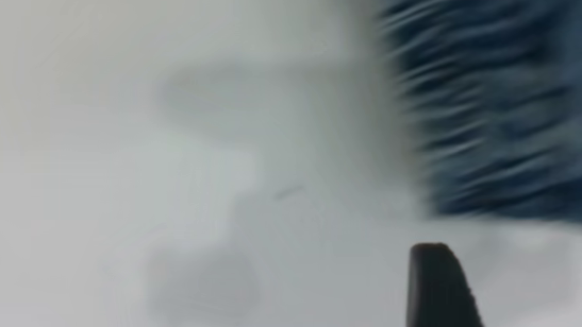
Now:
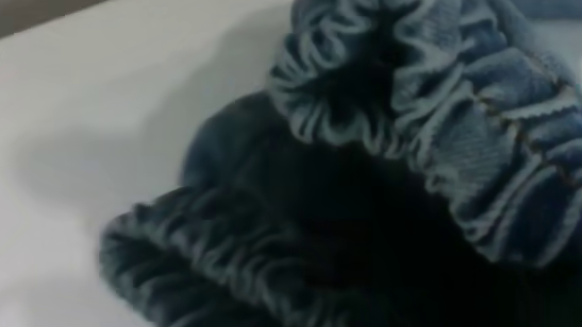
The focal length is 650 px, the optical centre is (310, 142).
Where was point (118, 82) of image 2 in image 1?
out of view
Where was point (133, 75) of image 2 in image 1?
out of view
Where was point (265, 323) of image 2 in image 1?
on the gripper
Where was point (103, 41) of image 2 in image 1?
out of view
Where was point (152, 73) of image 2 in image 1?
out of view
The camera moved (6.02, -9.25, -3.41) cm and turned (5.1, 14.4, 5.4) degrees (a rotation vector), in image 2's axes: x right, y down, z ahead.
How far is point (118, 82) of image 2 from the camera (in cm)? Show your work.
In image 1: out of view, so can't triangulate
Estimated depth ≈ 30.9 cm
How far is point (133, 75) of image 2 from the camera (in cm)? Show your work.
In image 1: out of view, so can't triangulate
Estimated depth ≈ 31.1 cm
